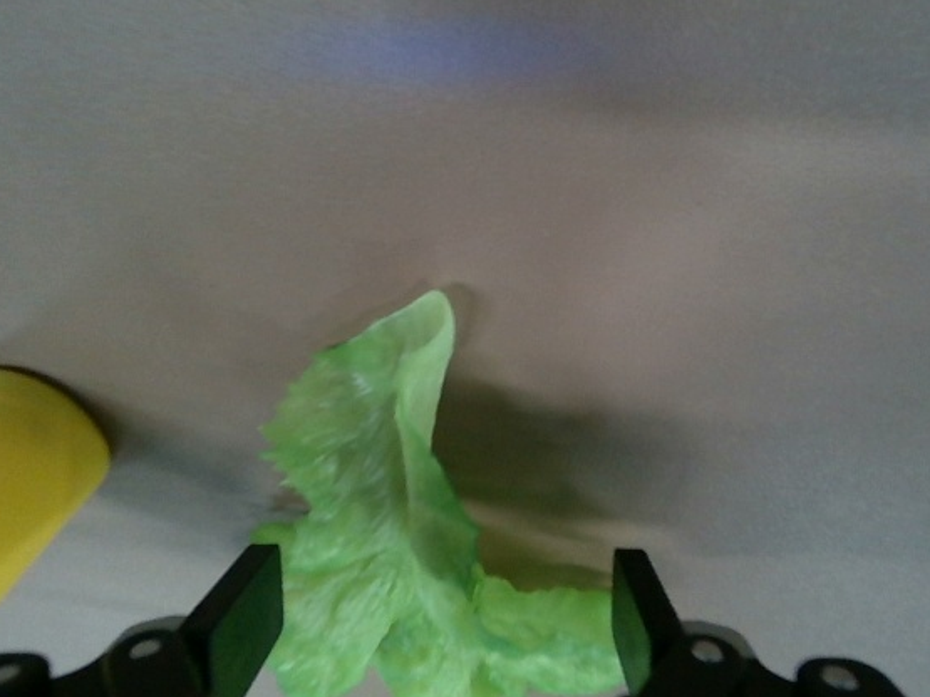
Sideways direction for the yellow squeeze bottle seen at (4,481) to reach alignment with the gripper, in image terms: right.
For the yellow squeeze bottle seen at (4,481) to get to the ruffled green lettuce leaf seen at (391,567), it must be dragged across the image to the right.
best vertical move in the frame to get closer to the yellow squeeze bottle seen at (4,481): up
